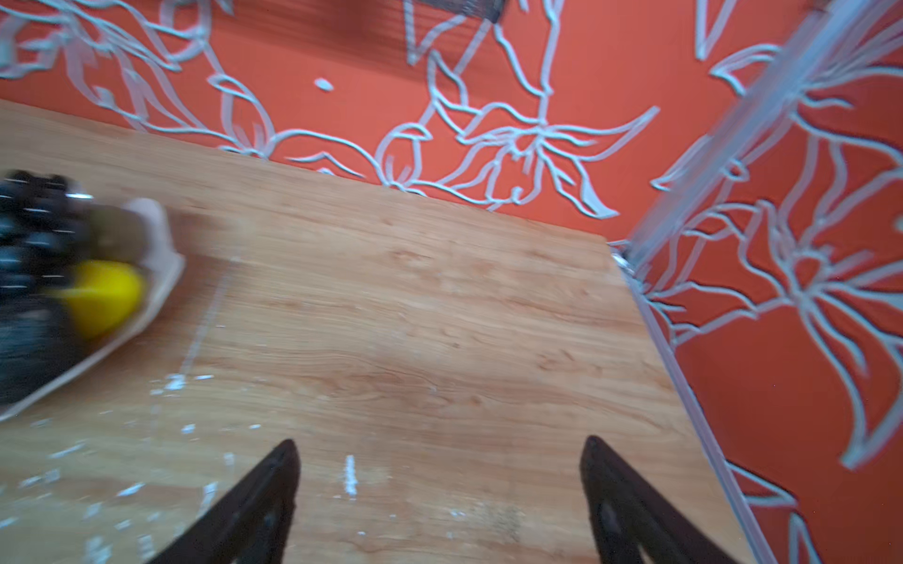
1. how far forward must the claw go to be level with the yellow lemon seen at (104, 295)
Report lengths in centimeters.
16.2 centimeters.
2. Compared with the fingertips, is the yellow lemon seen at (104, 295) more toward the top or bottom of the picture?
Top.
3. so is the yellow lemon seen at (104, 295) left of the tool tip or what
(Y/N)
Y.
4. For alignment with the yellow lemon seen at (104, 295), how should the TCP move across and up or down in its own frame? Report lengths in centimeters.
28.1 centimeters to the left / 4.3 centimeters down.
